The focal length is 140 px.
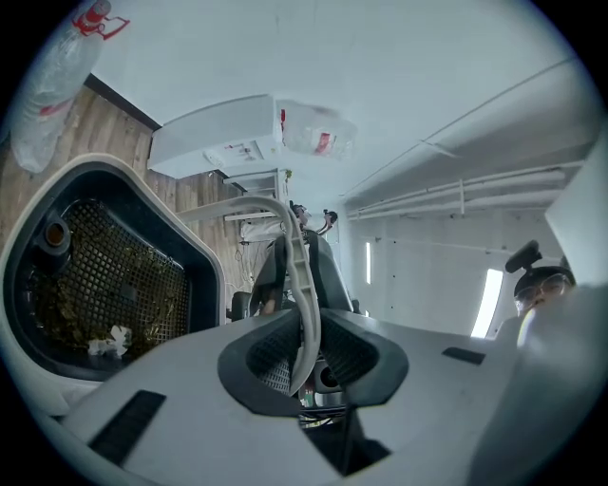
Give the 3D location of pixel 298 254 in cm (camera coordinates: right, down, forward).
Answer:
(-0.6, 1.0, 11.1)

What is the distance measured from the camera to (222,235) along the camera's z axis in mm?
1552

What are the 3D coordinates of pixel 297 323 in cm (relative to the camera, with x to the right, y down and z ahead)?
(-0.6, 6.0, 9.8)

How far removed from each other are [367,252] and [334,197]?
66.31 inches

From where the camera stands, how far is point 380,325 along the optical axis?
7.4 centimetres

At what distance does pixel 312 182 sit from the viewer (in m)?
2.155

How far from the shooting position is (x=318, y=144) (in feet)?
2.418

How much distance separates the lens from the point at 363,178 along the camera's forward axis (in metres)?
2.036

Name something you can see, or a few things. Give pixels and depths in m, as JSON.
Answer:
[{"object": "thin handle", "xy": [302, 276], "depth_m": 0.106}]

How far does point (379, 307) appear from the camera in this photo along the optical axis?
3818 millimetres

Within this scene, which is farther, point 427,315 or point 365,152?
point 427,315

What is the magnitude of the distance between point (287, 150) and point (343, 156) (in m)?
0.365

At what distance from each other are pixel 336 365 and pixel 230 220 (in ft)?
6.538

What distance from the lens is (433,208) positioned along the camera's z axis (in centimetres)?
141.3

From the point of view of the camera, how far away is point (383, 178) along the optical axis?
1.953 meters

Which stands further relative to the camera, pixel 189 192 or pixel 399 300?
pixel 399 300

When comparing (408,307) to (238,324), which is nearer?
(238,324)

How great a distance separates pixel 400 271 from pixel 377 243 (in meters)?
0.909
